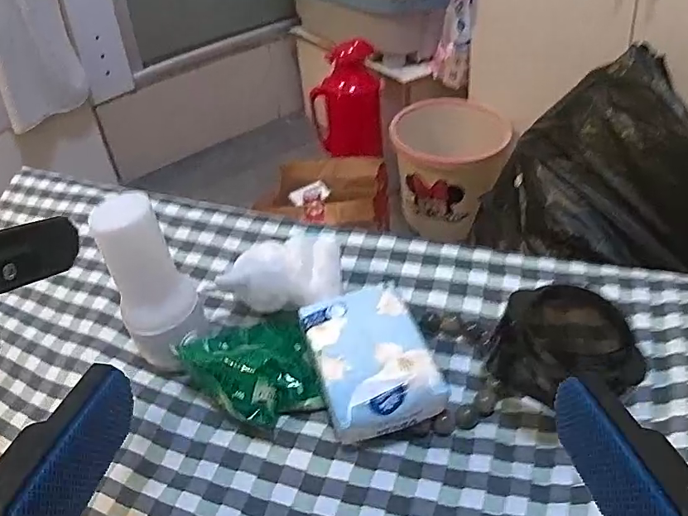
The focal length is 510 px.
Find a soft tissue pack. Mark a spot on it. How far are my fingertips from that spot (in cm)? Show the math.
Where the fingertips would meet: at (349, 364), depth ~ 12.9 cm
Soft tissue pack: at (380, 378), depth ~ 21.9 cm
Forward = object depth - fingertip depth = 21.9 - 12.9 = 9.0 cm
Right of the fingertips ~ 1.4 cm
Down from the fingertips ~ 3.2 cm
Distance = sqrt(forward**2 + right**2 + down**2) = sqrt(9.0**2 + 1.4**2 + 3.2**2) = 9.7 cm
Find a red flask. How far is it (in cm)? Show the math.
Location: (348, 127)
Opposite edges: (310, 100), (380, 96)
Size in the image = sqrt((380 - 310)**2 + (100 - 96)**2) = 70 px
Physical size ~ 14.7 cm
Depth = focal length * physical size / size in the image = 510 * 14.7 / 70 = 107.1 cm
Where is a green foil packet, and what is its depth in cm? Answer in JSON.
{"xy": [261, 374], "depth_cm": 23.0}
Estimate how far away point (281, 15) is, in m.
1.335
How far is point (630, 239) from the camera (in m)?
0.636
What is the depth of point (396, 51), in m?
1.055
